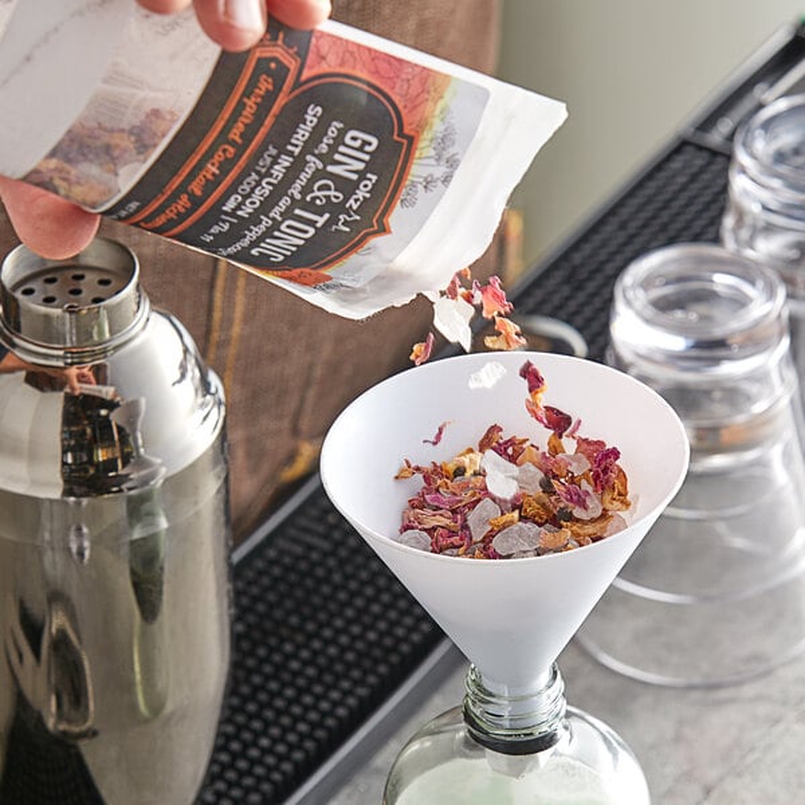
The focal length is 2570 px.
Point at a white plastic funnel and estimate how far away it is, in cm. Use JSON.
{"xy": [522, 588], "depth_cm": 62.2}
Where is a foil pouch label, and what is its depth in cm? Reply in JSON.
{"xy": [302, 156], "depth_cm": 63.9}
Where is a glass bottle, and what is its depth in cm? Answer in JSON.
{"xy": [515, 753], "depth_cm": 67.4}
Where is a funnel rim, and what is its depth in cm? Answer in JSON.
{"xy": [542, 364], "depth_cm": 67.1}
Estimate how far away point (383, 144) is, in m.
0.642
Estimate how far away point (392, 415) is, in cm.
66.7
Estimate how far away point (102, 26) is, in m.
0.614
